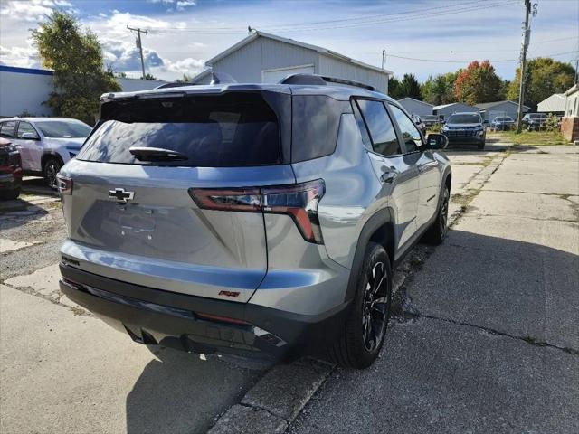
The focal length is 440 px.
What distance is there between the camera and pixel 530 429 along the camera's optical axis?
2.33 m

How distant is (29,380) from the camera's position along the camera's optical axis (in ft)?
9.59

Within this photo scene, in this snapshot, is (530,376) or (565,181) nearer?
(530,376)

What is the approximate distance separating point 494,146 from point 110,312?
23.6 meters

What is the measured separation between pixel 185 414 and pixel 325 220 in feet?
4.60

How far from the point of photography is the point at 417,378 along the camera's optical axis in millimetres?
2797

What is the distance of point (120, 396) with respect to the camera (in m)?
2.72

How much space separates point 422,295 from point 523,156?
613 inches

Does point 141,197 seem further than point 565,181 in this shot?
No

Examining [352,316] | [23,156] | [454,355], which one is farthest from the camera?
[23,156]

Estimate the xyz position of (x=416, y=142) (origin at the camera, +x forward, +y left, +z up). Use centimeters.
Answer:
(439, -127, 75)

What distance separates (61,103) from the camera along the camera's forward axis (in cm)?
2373

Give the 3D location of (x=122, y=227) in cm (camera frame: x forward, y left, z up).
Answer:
(235, 89, -6)

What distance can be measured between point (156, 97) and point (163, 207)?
0.72 meters

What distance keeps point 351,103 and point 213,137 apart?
1.09 meters

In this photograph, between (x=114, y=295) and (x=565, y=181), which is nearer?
(x=114, y=295)

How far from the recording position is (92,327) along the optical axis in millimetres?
3613

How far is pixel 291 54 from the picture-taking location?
18.8 meters

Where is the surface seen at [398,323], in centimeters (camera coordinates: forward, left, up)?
(354, -88, -86)

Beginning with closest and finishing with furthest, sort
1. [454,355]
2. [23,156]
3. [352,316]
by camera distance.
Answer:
[352,316], [454,355], [23,156]

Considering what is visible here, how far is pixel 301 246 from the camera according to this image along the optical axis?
7.00 feet

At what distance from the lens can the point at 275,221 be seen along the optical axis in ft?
6.76

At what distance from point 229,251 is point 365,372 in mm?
1398
